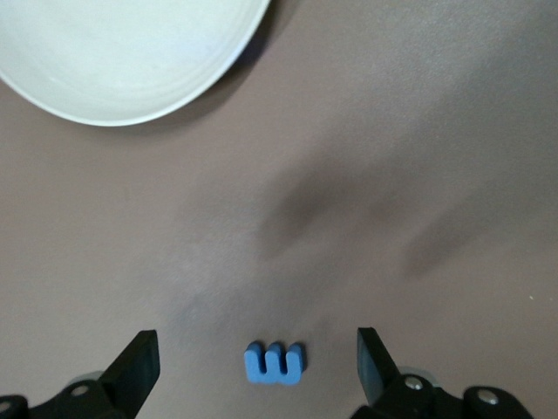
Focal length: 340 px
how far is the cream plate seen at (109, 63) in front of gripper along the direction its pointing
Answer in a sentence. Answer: The fingertips would draw level with the cream plate after a forward move of 4.8 cm.
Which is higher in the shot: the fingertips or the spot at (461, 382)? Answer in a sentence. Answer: The fingertips are higher in the shot.
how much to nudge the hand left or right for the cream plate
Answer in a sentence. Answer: The sideways correction needed to align the end effector with the cream plate is 8.8 cm to the left.
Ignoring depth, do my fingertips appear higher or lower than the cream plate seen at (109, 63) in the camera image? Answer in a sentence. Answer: The fingertips are lower in the camera image.
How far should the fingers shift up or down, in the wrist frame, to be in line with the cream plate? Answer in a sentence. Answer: Aligning the fingers with the cream plate, as seen in the wrist camera, takes a vertical move of 14.1 cm up.
